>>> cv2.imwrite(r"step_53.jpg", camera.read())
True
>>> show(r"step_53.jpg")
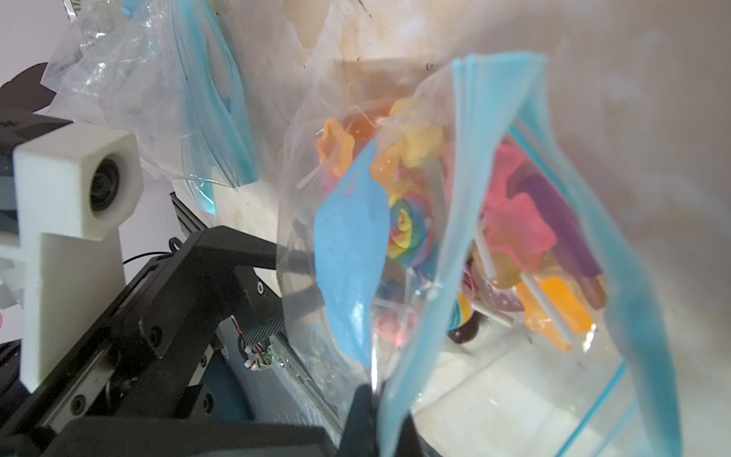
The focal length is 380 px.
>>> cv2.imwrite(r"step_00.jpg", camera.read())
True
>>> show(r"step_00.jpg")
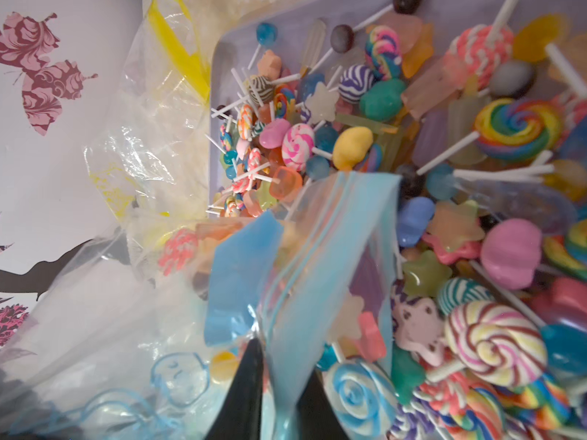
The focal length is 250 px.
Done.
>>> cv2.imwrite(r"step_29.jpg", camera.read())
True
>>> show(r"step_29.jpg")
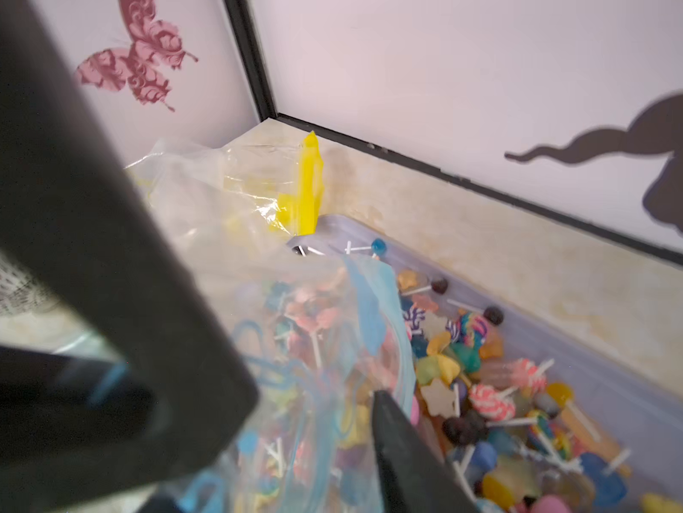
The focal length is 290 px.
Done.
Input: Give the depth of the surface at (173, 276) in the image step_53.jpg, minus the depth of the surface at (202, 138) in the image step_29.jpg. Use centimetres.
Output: -35.5
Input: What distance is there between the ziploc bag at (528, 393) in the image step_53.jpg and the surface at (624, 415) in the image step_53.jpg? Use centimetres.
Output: 3.5
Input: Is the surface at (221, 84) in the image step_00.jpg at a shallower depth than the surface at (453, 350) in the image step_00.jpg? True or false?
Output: False
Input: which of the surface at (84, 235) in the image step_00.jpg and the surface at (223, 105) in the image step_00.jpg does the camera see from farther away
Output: surface at (84, 235) in the image step_00.jpg
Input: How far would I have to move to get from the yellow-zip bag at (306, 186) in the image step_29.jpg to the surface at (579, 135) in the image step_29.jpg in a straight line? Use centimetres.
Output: 27.5
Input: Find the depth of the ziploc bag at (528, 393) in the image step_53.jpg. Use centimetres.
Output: 14.8
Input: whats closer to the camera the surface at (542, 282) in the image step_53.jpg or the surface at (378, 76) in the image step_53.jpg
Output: surface at (542, 282) in the image step_53.jpg
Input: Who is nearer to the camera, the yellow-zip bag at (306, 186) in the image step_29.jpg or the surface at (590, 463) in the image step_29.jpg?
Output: surface at (590, 463) in the image step_29.jpg
